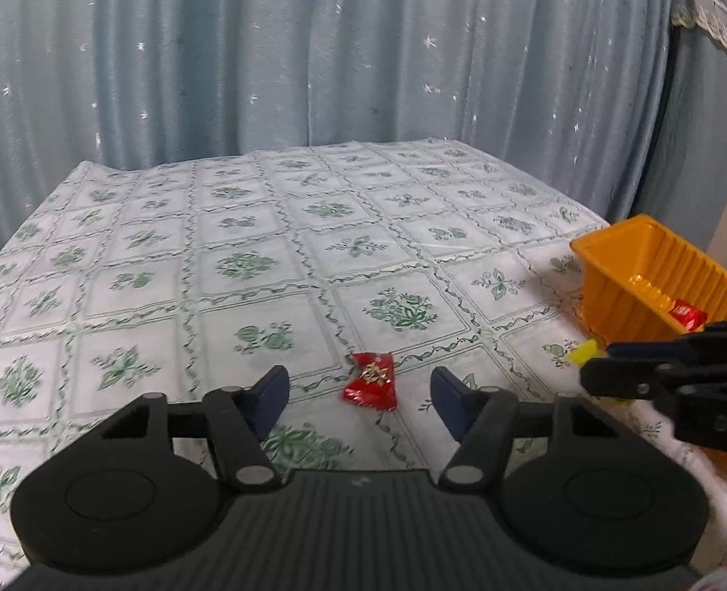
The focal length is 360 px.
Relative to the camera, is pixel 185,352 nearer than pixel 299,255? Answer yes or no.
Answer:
yes
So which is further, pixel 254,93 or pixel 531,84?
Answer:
pixel 531,84
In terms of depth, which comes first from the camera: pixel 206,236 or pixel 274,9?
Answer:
pixel 206,236
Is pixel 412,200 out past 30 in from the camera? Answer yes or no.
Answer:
no
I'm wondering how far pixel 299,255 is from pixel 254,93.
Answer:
approximately 15.6 in
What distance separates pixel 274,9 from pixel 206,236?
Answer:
approximately 16.5 in
